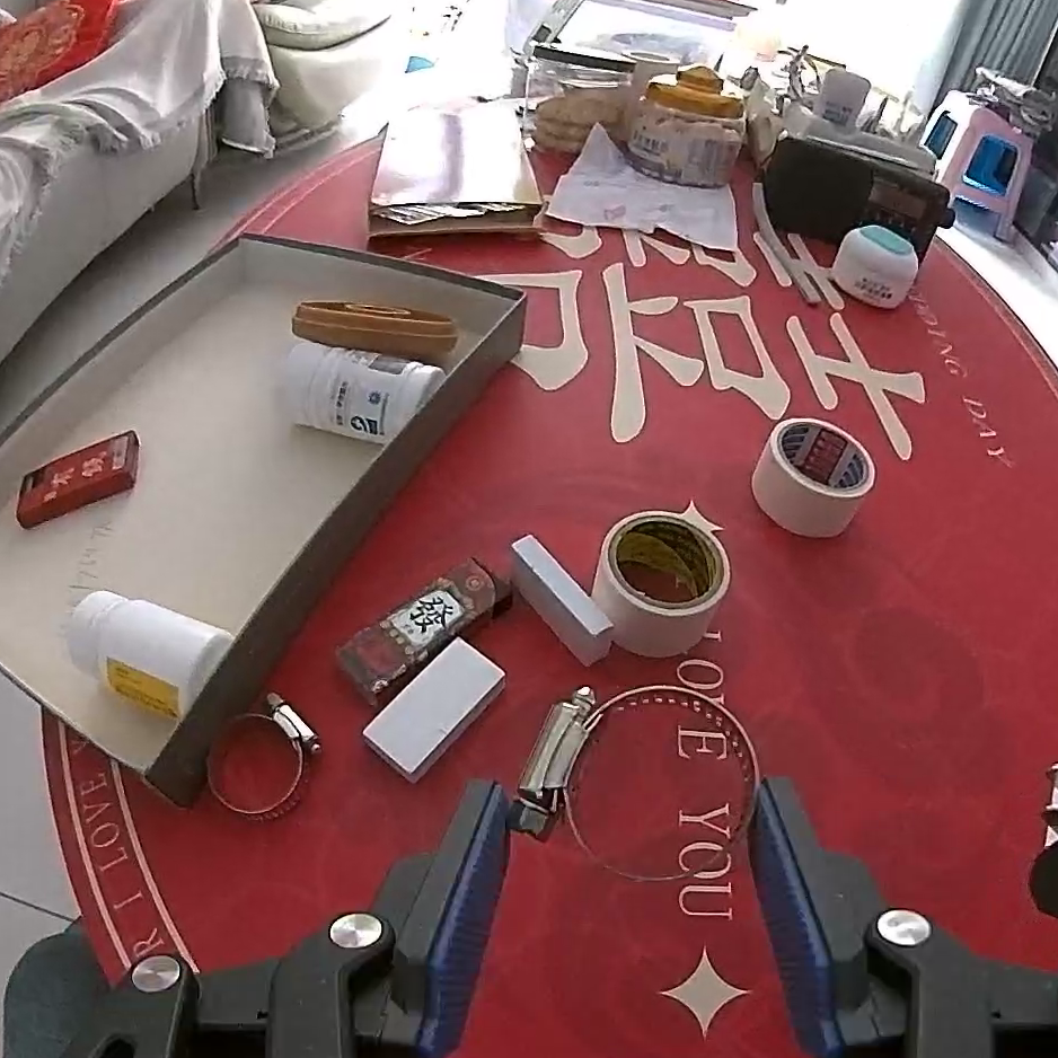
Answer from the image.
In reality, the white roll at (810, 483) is 4.9 centimetres wide.
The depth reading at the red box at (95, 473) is 24.8 centimetres.
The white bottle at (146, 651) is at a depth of 18.9 centimetres.
